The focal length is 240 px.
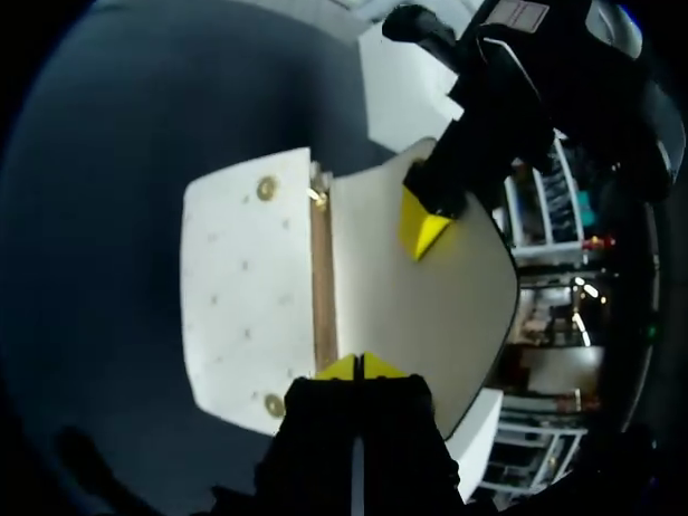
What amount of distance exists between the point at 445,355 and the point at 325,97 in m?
0.406

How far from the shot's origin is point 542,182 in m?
1.700

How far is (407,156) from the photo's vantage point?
148 mm

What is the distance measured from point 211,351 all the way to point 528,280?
2.958 metres

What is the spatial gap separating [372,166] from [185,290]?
0.344 metres

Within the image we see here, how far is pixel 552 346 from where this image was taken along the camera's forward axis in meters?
2.605

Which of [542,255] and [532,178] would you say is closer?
[542,255]

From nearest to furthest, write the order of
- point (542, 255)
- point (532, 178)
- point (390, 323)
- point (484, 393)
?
1. point (390, 323)
2. point (484, 393)
3. point (542, 255)
4. point (532, 178)

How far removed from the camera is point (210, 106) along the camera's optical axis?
21.4 centimetres

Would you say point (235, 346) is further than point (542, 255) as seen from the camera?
No

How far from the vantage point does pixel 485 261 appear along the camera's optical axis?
9.8 centimetres

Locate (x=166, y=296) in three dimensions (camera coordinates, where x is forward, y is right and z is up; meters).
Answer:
(0.180, -0.170, -0.035)

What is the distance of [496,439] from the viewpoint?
2.071m

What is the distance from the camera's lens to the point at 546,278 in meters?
1.945

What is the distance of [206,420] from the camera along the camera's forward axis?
0.583ft

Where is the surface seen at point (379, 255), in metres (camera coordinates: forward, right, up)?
(0.164, 0.024, 0.002)

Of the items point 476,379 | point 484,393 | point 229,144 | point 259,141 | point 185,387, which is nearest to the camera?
point 476,379

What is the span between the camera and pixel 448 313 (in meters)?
0.115

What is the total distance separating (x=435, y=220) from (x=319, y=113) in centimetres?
31.3

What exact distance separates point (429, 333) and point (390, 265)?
5.2cm

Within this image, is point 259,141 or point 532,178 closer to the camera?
point 259,141

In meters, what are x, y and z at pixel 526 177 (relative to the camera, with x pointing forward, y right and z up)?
(2.089, 2.146, 0.991)

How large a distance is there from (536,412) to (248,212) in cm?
381.3
